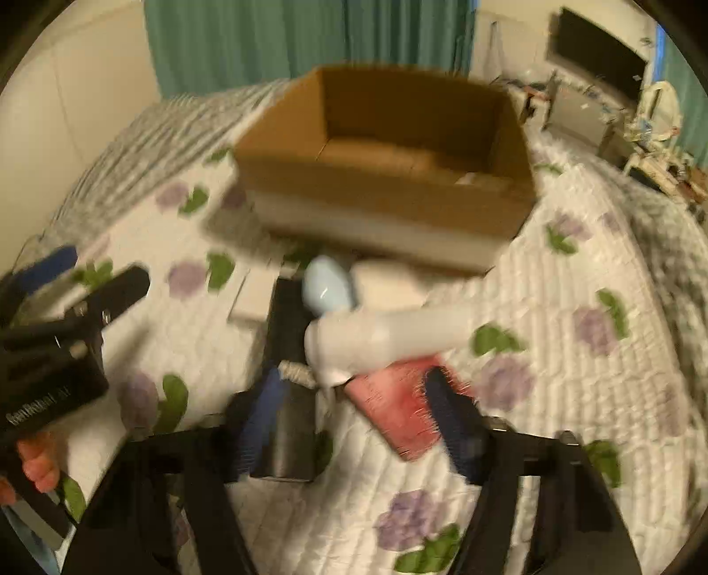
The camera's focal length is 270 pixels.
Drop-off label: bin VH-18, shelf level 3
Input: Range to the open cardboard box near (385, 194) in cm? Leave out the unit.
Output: 16.5
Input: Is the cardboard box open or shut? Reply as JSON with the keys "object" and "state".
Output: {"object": "cardboard box", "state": "open"}
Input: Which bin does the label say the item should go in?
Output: The item should go in bin VH-18.
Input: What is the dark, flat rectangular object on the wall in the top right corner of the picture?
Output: A wall-mounted screen
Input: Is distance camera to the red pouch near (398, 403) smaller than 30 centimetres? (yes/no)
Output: yes
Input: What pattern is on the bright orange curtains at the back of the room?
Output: The curtains at the back are teal green, not bright orange.
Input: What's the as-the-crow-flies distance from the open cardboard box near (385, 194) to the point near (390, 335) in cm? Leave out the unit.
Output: 8.9
